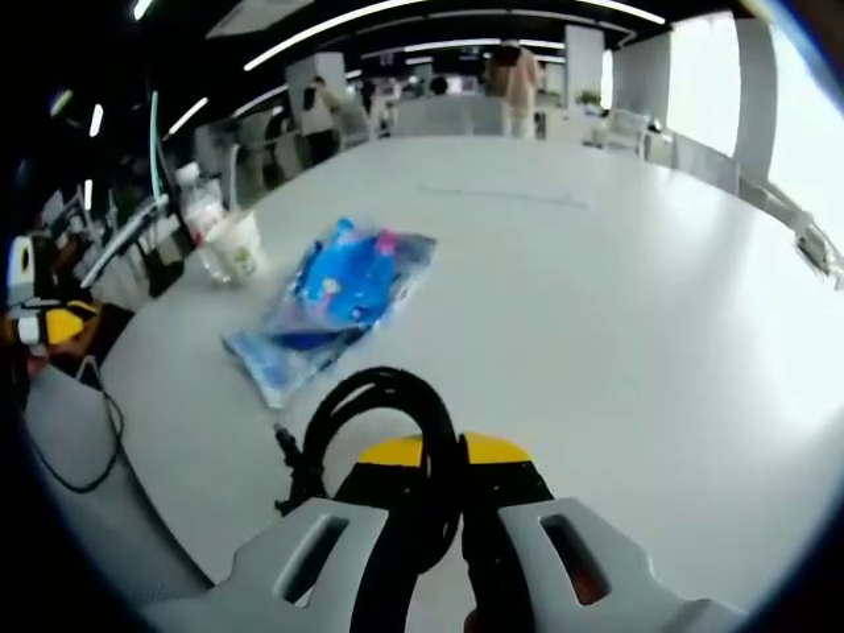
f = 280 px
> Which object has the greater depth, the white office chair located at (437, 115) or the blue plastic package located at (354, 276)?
The white office chair.
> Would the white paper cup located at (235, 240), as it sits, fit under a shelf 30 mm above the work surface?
No.
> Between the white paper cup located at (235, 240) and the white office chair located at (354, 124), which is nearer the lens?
The white paper cup.
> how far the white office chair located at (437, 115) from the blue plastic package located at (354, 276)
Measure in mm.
1010 mm.
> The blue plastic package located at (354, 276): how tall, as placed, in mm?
47 mm.
